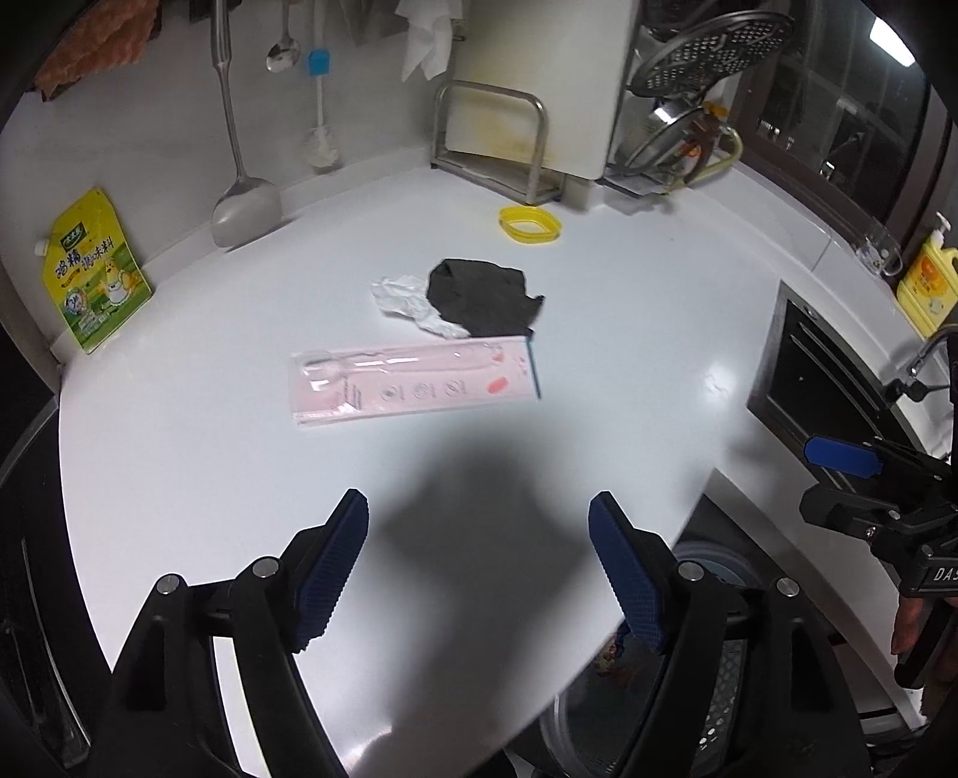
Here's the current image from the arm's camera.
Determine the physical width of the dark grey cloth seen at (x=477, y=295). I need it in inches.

3.8 inches.

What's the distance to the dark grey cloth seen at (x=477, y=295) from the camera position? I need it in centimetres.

28.9 centimetres.

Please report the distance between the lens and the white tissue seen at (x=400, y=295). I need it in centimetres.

31.7 centimetres.

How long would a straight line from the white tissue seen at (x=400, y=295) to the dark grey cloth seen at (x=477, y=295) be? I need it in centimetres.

7.5 centimetres.

